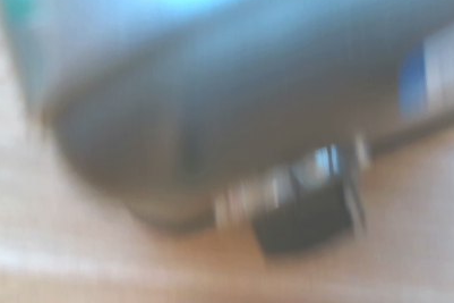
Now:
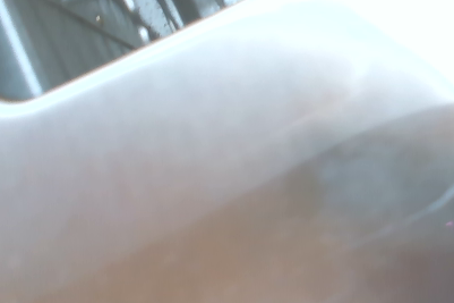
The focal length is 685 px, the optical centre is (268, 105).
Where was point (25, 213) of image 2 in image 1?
out of view
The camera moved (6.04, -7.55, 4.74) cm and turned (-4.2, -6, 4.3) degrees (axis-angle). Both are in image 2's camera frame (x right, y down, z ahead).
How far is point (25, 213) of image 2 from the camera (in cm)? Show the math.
In image 1: out of view, so can't triangulate
Estimated depth ≈ 6.7 cm
